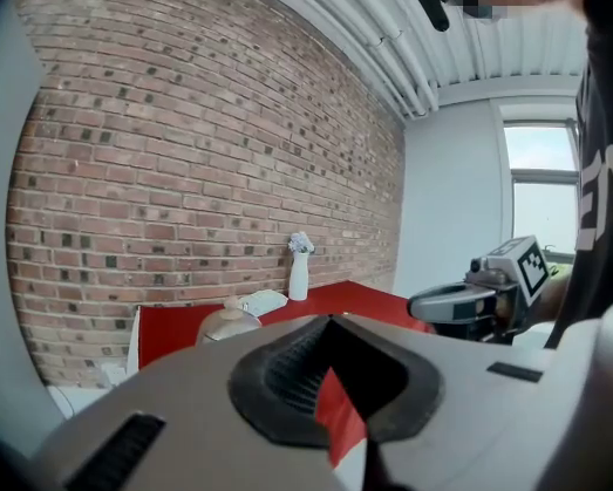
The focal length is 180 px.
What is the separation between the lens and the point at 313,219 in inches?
39.47

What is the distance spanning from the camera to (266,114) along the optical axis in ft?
2.329

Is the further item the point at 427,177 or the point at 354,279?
the point at 427,177

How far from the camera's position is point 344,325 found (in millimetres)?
101

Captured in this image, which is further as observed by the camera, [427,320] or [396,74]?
[396,74]

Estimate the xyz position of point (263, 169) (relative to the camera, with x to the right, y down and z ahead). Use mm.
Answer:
(-206, -347, 763)

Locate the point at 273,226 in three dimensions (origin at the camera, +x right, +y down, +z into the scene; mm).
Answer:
(-159, -89, 849)

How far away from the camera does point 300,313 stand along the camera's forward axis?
0.729 metres

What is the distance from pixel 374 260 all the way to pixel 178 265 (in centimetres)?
142.9

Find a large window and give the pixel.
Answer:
[530,196]

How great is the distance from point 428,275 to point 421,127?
5.869 feet

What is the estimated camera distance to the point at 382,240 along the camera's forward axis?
1.580 metres

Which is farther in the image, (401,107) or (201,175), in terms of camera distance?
(401,107)

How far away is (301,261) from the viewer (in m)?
0.864

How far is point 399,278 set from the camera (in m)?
1.862

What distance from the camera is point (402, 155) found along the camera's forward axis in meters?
1.711

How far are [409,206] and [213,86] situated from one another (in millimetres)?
2024

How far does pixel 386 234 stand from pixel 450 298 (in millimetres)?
1585
